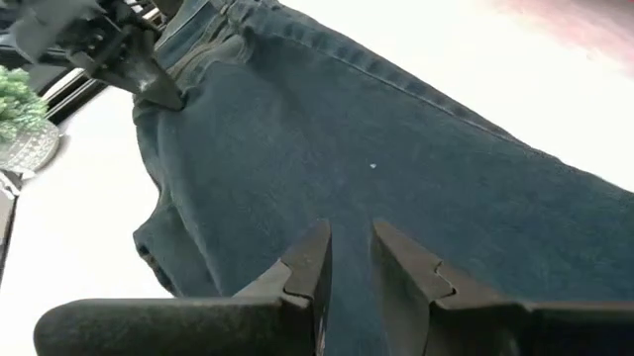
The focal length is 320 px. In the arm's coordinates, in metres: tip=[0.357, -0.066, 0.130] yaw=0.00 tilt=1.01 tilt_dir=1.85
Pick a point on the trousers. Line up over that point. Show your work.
Trousers: pixel (396, 168)
Where the gripper would land: (413, 307)
Gap right in the image ≈ 0.006 m (as if seen from straight overhead; perspective puts the point's pixel left of the landing spot)
Gap up in the image ≈ 0.092 m
Image right, in the arm's axes = (cos(yaw), sin(yaw)) = (cos(0.00), sin(0.00)) = (1.000, 0.000)
Image up, in the arm's axes = (-sin(yaw), cos(yaw)) = (0.000, 1.000)
Move = gap right × image right + gap up × image up = 0.006 × (1.000, 0.000) + 0.092 × (0.000, 1.000) = (0.006, 0.092) m
Goal = tip + move = (0.357, -0.066) + (0.006, 0.092) = (0.363, 0.026) m
Distance to move = √(0.006² + 0.092²) = 0.092 m
Lined up to begin with (within 0.02 m)? 0.092 ≥ 0.02, so no
